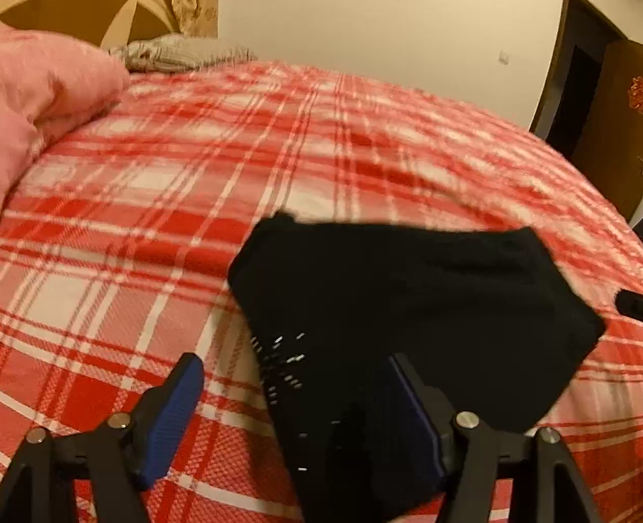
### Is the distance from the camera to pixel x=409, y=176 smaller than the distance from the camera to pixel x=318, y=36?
yep

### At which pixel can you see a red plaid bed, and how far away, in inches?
x=199, y=174, 11.7 inches

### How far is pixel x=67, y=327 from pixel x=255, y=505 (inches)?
6.3

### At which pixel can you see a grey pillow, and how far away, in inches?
x=184, y=52, 31.3 inches

